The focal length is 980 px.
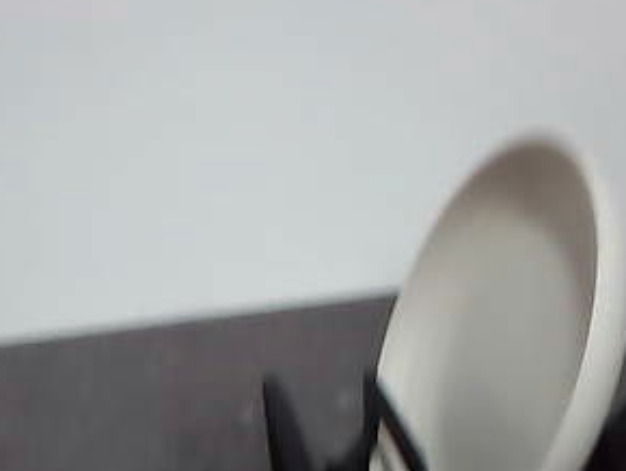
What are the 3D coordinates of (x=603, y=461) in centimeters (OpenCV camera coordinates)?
(14.8, 11.6, 50.3)

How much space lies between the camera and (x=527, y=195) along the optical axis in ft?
1.480

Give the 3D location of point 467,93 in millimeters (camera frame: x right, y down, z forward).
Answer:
(121, -110, 805)

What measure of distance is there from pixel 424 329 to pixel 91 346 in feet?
1.157

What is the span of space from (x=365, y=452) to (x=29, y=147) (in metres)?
0.408

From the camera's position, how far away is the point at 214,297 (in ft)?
2.682

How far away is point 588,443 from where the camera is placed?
0.353m

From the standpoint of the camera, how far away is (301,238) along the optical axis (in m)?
0.816

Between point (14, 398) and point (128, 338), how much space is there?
12.2 cm

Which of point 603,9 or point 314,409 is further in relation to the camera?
point 603,9

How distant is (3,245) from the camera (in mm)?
775

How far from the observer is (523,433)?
40.5 centimetres

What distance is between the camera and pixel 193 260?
0.805 m

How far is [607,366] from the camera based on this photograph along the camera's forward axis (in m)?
0.348

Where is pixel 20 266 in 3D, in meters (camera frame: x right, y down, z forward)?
(-0.236, 0.025, 0.782)

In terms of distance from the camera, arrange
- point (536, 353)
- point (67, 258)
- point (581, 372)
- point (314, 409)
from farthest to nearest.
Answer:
point (67, 258)
point (314, 409)
point (536, 353)
point (581, 372)

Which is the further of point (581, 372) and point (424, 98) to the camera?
point (424, 98)

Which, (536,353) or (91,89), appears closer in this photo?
(536,353)

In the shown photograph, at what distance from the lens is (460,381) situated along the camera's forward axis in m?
0.472

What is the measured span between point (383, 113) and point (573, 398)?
48.0 cm

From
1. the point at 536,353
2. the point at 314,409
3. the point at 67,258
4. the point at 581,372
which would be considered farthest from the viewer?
the point at 67,258

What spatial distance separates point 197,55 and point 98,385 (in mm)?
263

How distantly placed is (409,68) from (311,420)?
315 mm
